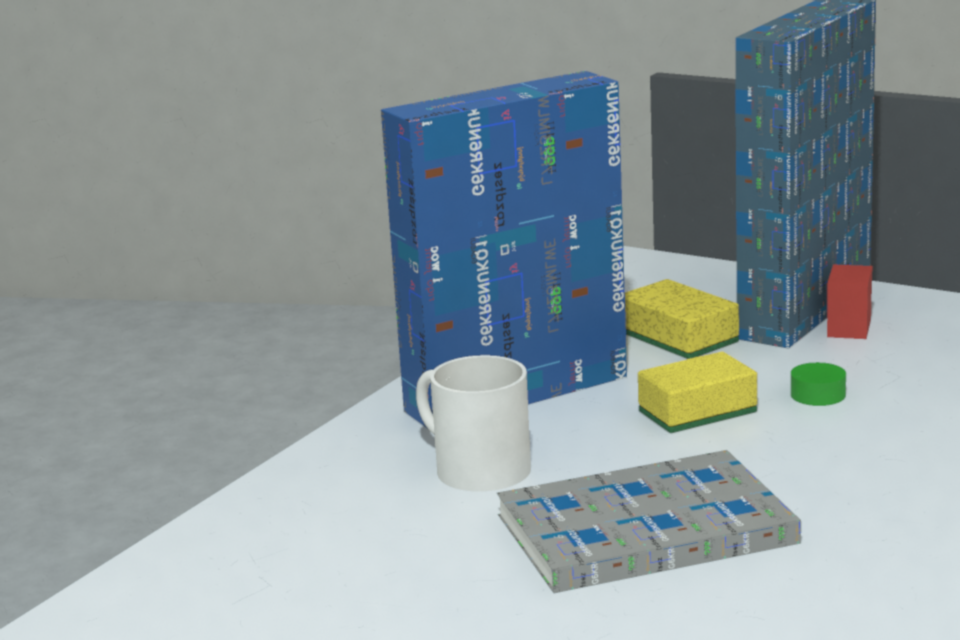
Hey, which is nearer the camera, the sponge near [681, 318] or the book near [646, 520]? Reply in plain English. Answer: The book is nearer.
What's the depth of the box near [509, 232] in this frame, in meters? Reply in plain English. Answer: Around 1.62 m.
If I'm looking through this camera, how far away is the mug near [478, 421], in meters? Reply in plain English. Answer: Maybe 1.50 m.
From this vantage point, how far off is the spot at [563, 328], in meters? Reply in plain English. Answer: I'd estimate 1.68 m.
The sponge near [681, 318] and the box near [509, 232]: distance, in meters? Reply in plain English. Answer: It's about 0.23 m.
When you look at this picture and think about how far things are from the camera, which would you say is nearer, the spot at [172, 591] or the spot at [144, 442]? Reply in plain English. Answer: The spot at [172, 591] is closer to the camera.
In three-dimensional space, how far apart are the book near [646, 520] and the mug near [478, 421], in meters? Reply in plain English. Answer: Just about 0.17 m.
